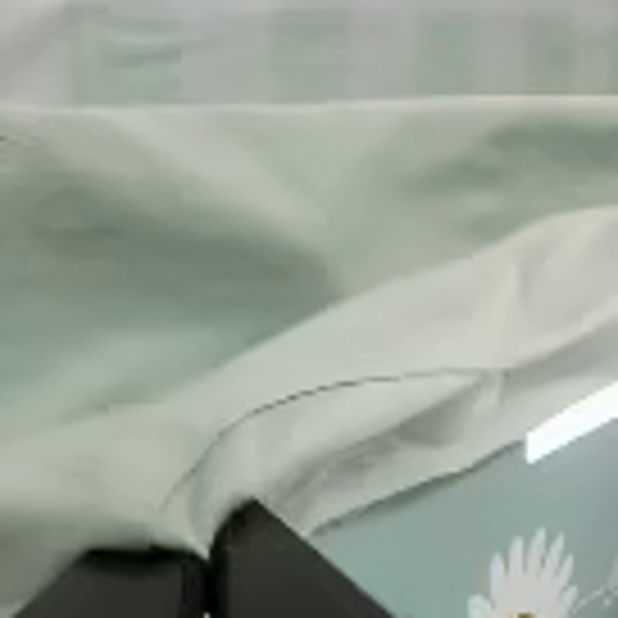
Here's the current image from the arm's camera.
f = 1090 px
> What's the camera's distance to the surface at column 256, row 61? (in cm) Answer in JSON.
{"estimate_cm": 34.4}
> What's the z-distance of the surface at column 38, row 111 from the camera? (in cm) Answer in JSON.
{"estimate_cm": 28.0}
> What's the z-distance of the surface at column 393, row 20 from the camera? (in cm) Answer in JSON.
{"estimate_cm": 39.6}
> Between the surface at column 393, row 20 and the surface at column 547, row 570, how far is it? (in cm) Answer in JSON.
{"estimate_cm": 28.2}
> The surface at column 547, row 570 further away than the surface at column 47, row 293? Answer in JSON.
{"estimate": true}
